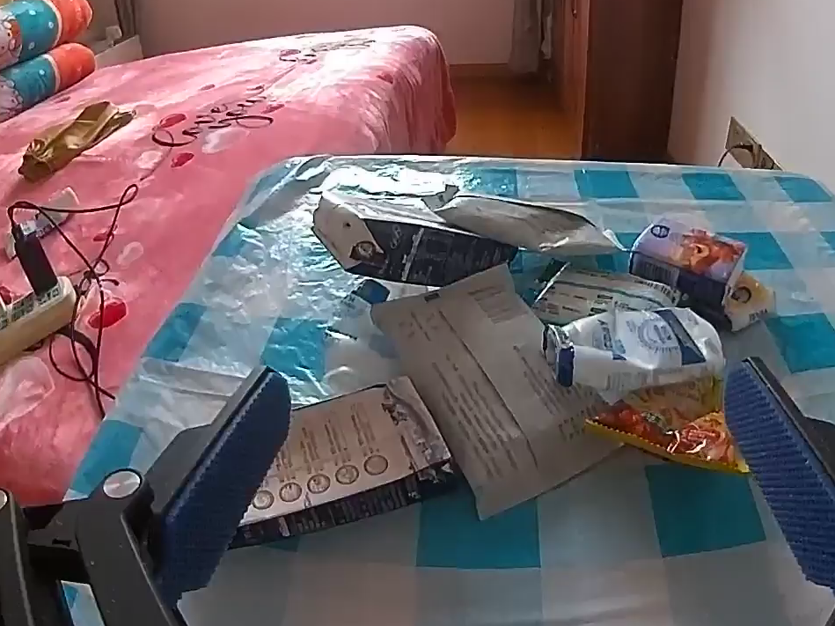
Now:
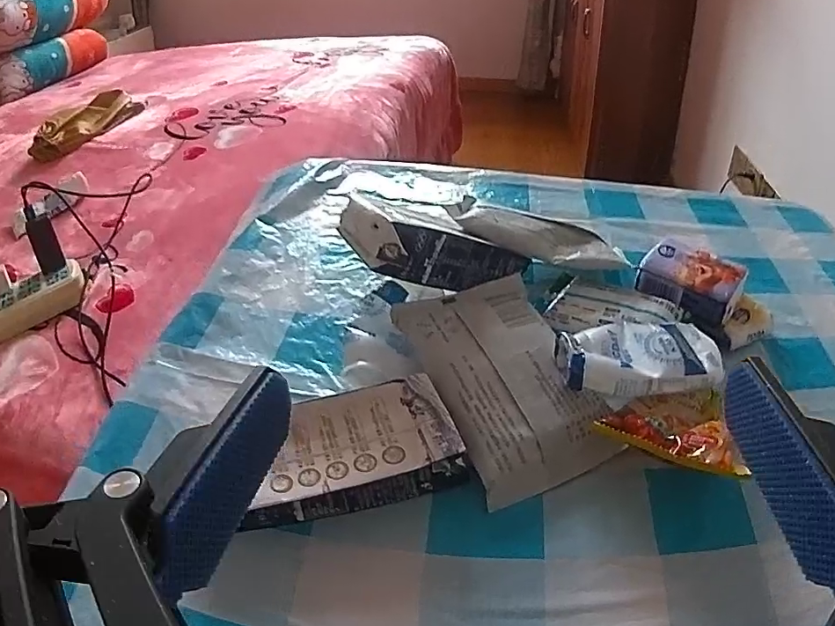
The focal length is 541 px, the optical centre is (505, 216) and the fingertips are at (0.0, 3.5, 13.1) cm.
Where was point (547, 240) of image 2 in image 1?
[534, 227]
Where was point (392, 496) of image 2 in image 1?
[378, 507]
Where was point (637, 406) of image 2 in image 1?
[633, 400]
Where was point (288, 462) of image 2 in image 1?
[270, 476]
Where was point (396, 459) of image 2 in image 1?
[379, 469]
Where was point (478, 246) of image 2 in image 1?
[460, 238]
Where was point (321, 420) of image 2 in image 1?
[302, 432]
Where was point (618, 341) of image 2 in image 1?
[610, 331]
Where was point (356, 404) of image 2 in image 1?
[337, 413]
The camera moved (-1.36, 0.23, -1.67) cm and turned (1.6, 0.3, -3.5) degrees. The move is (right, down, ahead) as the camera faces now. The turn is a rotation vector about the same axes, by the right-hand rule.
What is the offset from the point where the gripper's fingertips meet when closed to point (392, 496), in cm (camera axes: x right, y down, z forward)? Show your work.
In image 1: (378, 507)
Lens distortion: too large to triangulate
Depth by eye ≈ 23.6 cm
Right of the camera ≈ -5.5 cm
Down from the camera ≈ 13.7 cm
From the fingertips = (right, down, depth) − fingertips = (-5.5, 13.7, 23.6) − (0.0, 3.5, 13.1) = (-5.5, 10.2, 10.5) cm
Would the fingertips close on that exact spot? no
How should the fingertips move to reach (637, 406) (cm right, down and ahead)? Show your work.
In image 1: (633, 400)
Lens distortion: too large to triangulate
Depth by eye ≈ 26.6 cm
Right of the camera ≈ 7.0 cm
Down from the camera ≈ 10.0 cm
From the fingertips = (right, down, depth) − fingertips = (7.0, 10.0, 26.6) − (0.0, 3.5, 13.1) = (7.0, 6.5, 13.5) cm
Would the fingertips close on that exact spot? no
